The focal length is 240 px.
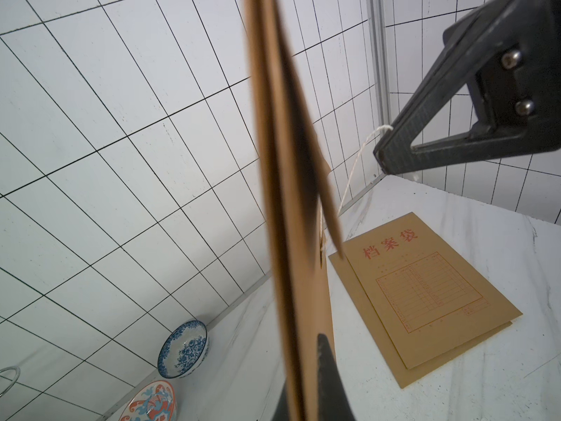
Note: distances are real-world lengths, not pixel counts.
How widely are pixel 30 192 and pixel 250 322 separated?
46.4 cm

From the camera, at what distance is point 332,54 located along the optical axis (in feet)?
1.951

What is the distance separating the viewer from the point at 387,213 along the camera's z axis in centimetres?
69.1

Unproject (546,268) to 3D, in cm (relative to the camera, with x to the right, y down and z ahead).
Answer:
(54.5, 11.2, 42.8)

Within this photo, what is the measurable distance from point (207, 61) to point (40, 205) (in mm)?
362

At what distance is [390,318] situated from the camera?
1.557 feet

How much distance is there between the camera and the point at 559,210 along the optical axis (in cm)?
50.1

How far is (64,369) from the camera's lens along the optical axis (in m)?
0.523

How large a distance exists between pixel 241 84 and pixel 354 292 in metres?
0.506

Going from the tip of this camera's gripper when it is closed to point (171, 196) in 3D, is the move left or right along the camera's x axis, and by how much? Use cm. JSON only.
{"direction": "left", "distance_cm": 23.3}

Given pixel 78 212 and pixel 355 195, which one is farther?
pixel 355 195

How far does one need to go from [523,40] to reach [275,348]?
56.9 cm

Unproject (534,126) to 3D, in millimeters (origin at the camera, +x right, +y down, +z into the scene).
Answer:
(115, -36, 96)

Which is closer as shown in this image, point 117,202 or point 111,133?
point 111,133

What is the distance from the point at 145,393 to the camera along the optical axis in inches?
20.35

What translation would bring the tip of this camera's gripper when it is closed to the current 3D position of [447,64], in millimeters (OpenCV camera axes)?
(67, -114, 7)

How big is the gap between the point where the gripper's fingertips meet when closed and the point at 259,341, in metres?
0.510

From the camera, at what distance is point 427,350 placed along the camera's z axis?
0.411 meters

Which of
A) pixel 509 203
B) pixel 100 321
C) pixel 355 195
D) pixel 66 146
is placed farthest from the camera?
pixel 355 195

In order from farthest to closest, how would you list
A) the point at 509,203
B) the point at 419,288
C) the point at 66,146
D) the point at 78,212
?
the point at 509,203 > the point at 419,288 > the point at 78,212 > the point at 66,146

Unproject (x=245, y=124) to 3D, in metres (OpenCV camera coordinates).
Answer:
(-0.075, -0.182, 0.545)

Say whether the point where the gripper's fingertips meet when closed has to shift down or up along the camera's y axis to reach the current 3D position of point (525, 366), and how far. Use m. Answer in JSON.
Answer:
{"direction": "down", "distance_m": 0.189}

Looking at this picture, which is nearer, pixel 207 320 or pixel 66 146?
pixel 66 146

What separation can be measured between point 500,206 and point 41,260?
1.053m

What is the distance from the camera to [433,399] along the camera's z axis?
36.4cm

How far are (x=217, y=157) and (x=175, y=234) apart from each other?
18.7cm

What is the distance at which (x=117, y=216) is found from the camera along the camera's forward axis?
1.592 feet
